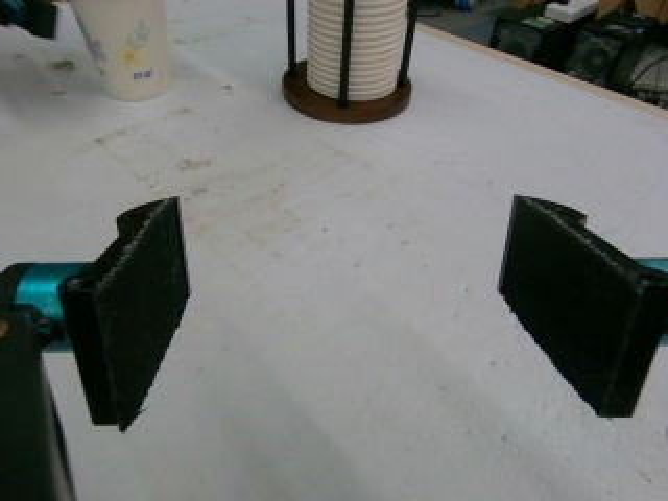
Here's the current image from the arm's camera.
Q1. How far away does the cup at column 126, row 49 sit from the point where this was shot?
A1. Somewhere near 325 mm.

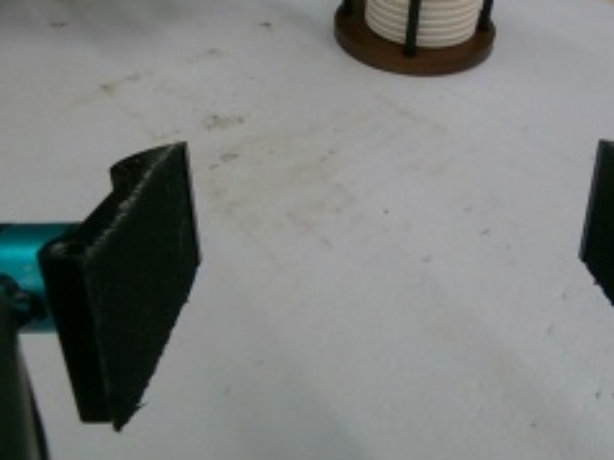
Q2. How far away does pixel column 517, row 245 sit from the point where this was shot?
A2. Somewhere near 236 mm.

